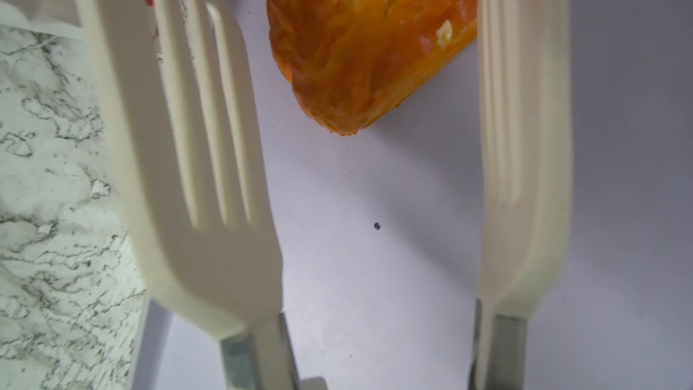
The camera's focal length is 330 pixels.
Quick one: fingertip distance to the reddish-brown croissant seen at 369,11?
Approximately 0.107 m.
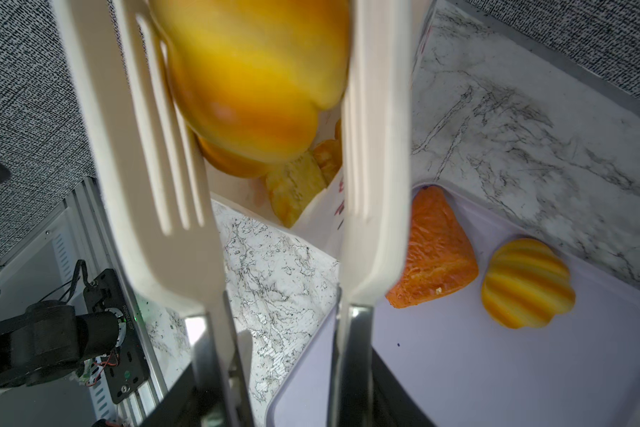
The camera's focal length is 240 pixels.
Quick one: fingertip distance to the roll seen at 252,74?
Approximately 0.089 m.
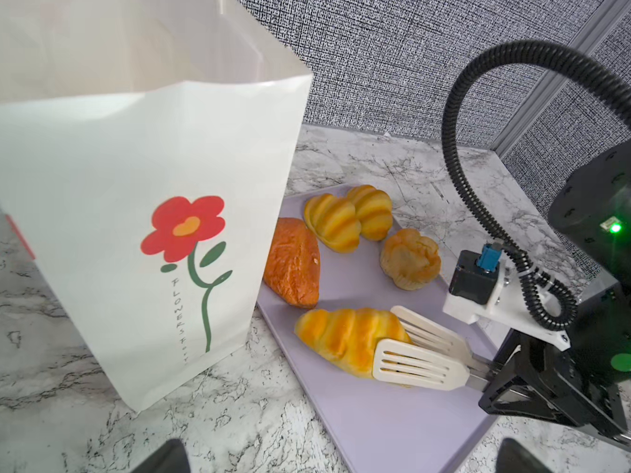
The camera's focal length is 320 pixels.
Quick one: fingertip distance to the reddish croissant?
Approximately 0.277 m.
